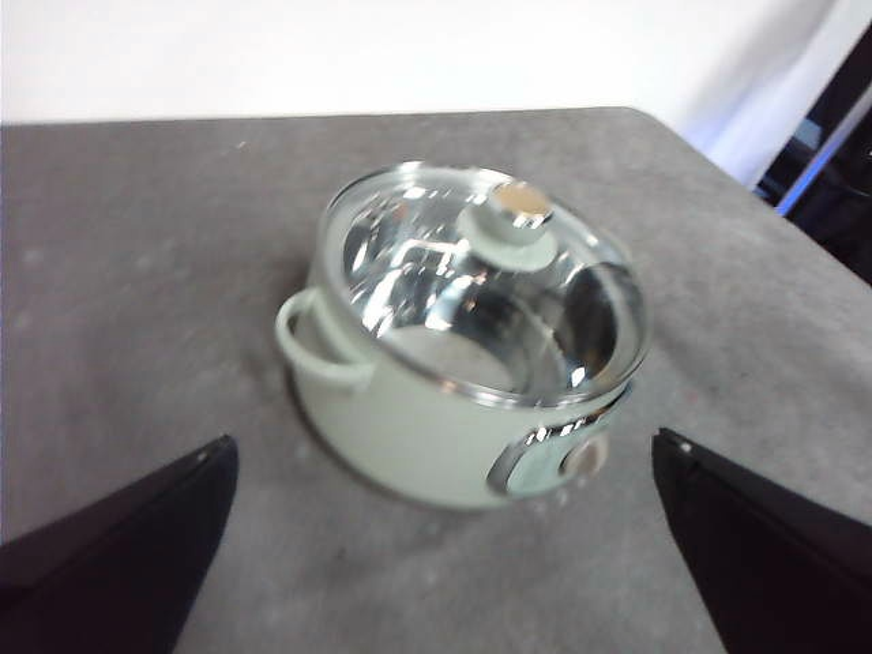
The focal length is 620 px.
Compute the distance along the gripper's forward axis from the finger tips to the pot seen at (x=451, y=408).
a: 17in
b: 8in
b
Estimate the straight-line distance from the gripper tips to the lid.
a: 16in
b: 7in
c: 4in
d: 2in
a
